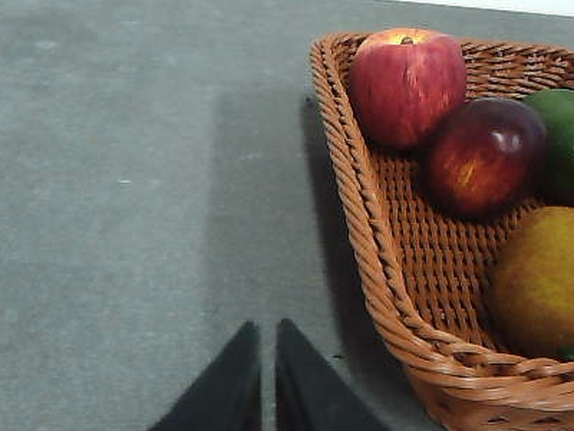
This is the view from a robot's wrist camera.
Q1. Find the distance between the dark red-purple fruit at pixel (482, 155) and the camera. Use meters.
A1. It's 0.326 meters away.

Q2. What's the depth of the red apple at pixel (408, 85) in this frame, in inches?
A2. Maybe 14.3 inches.

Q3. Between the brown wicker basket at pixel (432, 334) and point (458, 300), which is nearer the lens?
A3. I'd say the brown wicker basket at pixel (432, 334).

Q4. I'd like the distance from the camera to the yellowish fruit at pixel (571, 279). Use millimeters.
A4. I'd estimate 255 millimeters.

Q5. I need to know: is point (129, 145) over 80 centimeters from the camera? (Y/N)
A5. N

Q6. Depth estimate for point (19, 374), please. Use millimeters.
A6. I'd estimate 252 millimeters.

